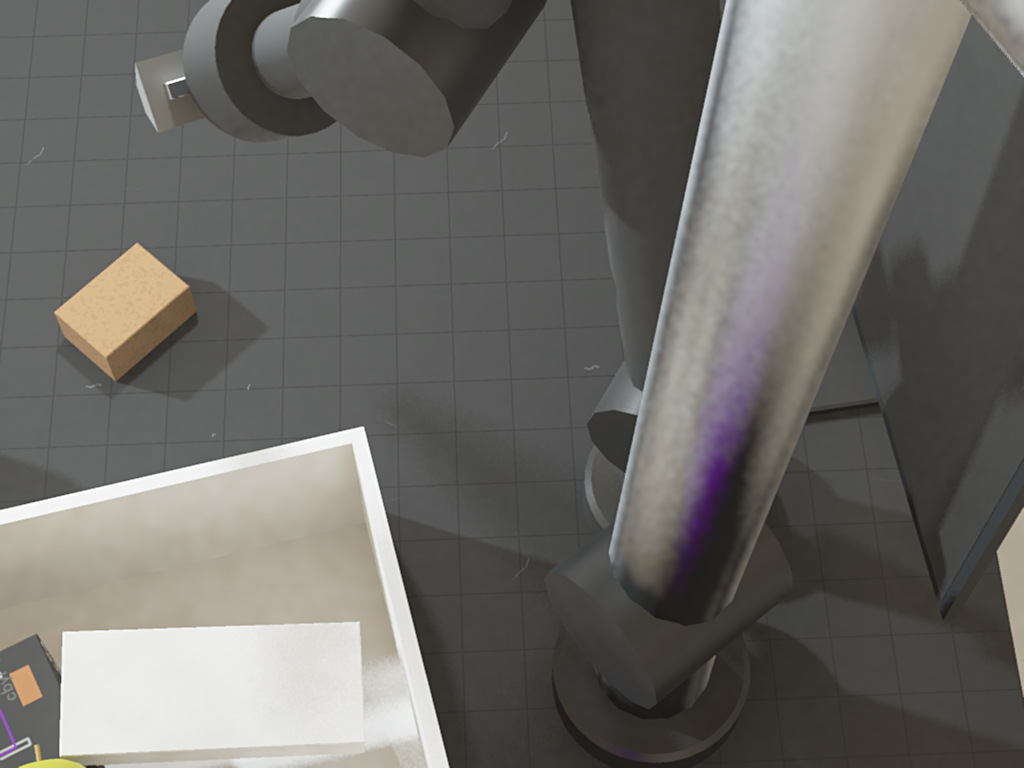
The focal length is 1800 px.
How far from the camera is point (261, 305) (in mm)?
1266

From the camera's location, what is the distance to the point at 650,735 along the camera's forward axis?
1083 mm

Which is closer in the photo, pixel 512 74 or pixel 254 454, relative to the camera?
pixel 254 454

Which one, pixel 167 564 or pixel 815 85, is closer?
pixel 815 85

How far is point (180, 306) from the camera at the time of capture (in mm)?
1241

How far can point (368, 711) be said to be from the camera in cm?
112.3

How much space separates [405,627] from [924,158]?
15.29 inches

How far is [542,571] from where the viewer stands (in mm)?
1171

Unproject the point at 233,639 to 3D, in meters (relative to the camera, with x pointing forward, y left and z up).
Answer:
(1.059, 0.163, -0.150)

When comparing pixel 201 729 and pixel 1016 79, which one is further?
pixel 201 729

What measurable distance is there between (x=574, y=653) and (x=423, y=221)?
356 millimetres

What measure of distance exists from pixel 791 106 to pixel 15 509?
0.662 metres

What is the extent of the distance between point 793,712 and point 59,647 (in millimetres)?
464

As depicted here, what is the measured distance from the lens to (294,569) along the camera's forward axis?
116.8 centimetres

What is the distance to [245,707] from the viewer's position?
41.00 inches

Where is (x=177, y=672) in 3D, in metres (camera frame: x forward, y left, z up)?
(1.045, 0.194, -0.167)

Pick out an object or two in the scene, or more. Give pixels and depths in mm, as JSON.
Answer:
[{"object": "box", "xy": [126, 311], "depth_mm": 1223}]

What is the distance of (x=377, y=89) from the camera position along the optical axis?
30.61 inches
